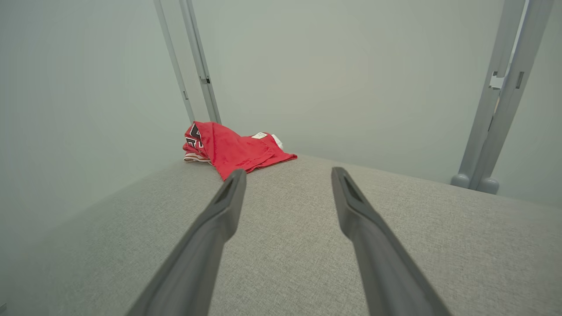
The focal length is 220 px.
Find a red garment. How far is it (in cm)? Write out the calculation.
Position in the image: (233, 152)
Edges: (185, 143), (275, 163)
Size in the image = sqrt((275 - 185)**2 + (163 - 143)**2) = 92 px
True size ~ 20.8 cm
Depth = focal length * true size / size in the image = 220 * 20.8 / 92 = 49.7 cm
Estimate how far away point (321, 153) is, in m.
0.803
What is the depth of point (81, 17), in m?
0.592
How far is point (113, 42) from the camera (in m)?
0.673
